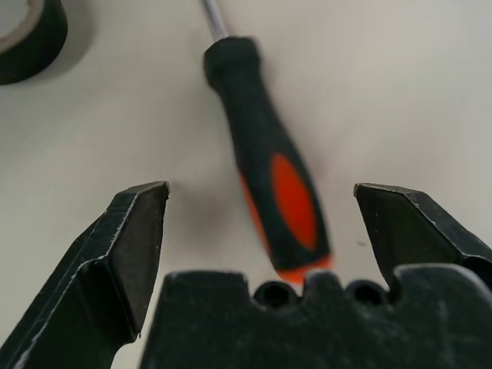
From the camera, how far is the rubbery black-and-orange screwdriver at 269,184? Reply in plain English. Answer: 10.2 centimeters.
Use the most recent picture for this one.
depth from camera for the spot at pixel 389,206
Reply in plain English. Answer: 8.2 centimeters.
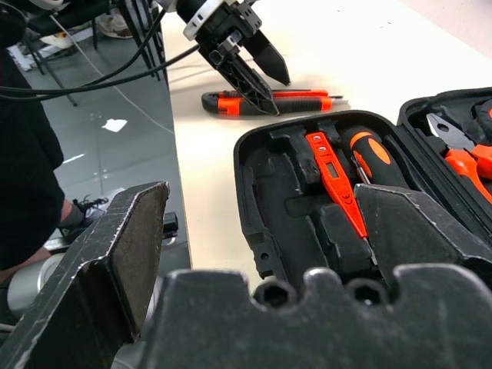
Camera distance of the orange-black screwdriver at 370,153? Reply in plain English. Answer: Around 24.5 centimeters.
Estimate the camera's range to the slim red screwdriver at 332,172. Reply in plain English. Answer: Looks like 23.8 centimeters.
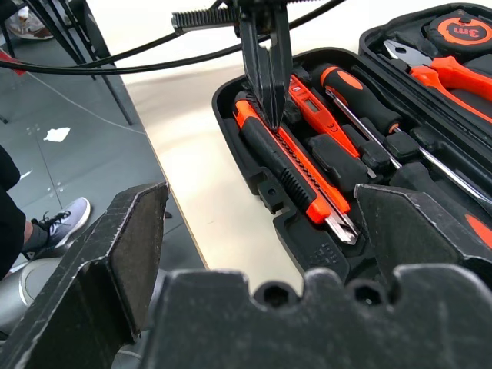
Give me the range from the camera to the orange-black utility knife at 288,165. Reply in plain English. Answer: The orange-black utility knife at 288,165 sits about 20.1 centimeters away.
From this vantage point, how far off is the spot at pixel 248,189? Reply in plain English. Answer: 22.6 centimeters from the camera.
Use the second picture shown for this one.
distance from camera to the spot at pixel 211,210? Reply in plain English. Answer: It's 24.7 centimeters away.
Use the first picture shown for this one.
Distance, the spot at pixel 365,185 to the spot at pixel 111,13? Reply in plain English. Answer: Roughly 11.5 centimeters.
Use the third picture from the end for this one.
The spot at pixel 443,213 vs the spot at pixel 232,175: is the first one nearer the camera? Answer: yes
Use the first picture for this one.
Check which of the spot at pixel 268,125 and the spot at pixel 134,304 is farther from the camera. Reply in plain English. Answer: The spot at pixel 268,125 is deeper.
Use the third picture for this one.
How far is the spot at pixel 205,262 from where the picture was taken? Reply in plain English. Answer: Maybe 19.8 centimeters.
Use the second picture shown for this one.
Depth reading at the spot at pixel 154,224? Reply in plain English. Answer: I'd say 8.7 centimeters.
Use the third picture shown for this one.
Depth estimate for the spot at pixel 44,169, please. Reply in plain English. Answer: The depth is 130.2 centimeters.
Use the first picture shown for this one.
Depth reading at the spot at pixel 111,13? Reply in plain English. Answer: Close to 11.8 centimeters.
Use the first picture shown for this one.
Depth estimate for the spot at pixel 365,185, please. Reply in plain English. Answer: Estimated at 9.5 centimeters.
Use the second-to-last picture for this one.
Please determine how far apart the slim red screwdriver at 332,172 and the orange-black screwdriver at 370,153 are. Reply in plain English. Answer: Roughly 3.7 centimeters in a straight line.
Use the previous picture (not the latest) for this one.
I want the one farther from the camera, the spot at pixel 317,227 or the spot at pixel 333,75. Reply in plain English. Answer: the spot at pixel 333,75
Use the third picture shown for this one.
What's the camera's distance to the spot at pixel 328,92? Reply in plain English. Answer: Depth: 25.3 centimeters.
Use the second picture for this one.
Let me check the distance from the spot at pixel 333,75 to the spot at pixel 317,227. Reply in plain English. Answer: I get 21.8 centimeters.
